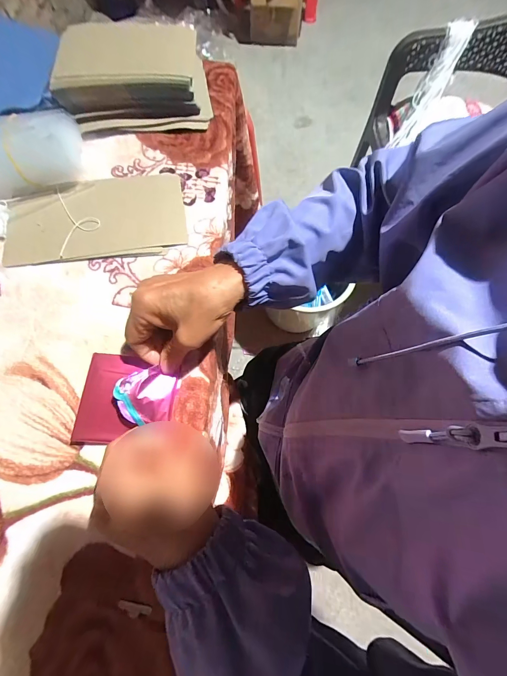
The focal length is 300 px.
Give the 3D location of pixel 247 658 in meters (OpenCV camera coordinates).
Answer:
(-0.003, 0.186, 0.177)

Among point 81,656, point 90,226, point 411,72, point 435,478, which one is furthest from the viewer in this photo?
point 411,72

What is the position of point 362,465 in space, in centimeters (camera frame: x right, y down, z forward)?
(7.4, 8.6, 20.6)

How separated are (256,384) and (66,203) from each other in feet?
1.239

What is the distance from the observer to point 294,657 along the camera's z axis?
181mm

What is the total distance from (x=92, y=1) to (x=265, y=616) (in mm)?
2546

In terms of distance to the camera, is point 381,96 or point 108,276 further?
point 381,96

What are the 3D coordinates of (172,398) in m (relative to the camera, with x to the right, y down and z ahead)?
(-0.081, 0.060, 0.305)

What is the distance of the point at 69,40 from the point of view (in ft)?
1.387

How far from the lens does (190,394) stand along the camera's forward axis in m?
0.308

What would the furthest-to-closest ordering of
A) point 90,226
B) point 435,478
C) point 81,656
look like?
point 90,226 → point 81,656 → point 435,478

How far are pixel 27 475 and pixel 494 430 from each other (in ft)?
1.168

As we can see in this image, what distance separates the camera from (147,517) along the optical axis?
206 millimetres

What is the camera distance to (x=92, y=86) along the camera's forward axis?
0.392m

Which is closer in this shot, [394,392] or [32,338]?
[394,392]

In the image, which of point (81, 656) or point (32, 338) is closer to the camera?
point (81, 656)

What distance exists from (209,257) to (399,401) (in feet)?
0.871

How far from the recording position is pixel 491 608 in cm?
11.3

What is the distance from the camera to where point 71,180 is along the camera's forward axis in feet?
1.254

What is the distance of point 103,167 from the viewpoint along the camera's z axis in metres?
0.406

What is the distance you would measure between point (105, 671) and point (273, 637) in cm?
15.6

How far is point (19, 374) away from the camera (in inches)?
12.22

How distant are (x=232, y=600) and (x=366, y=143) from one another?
1207mm
